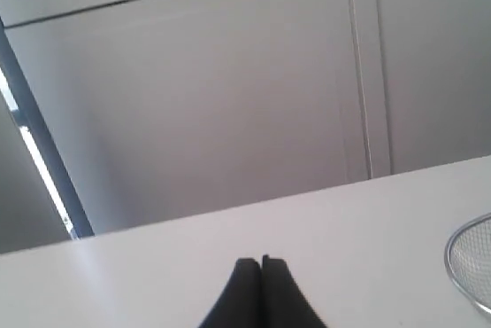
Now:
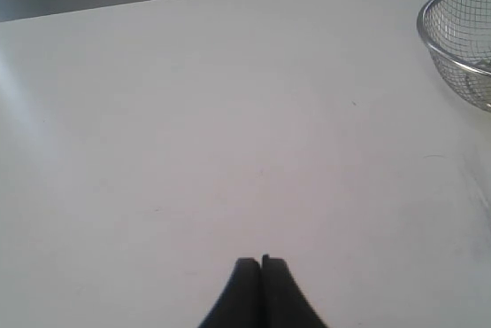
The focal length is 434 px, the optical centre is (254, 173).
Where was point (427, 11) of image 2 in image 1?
[450, 248]
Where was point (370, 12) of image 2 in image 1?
[403, 220]
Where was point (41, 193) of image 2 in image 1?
out of view
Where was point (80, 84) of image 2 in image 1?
[164, 301]
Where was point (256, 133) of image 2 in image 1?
out of view
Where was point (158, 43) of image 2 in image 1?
[225, 255]
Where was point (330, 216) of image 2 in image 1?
out of view
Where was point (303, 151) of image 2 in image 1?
out of view
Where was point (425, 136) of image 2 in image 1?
out of view
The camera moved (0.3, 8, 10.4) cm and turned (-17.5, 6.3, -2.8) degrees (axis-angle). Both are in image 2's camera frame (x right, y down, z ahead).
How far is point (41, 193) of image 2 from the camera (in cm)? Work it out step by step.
Match in image 1: out of view, so can't triangulate
Estimated depth ≈ 34.7 cm
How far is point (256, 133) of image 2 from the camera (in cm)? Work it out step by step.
Match in image 1: out of view, so can't triangulate
Estimated depth ≈ 38.4 cm
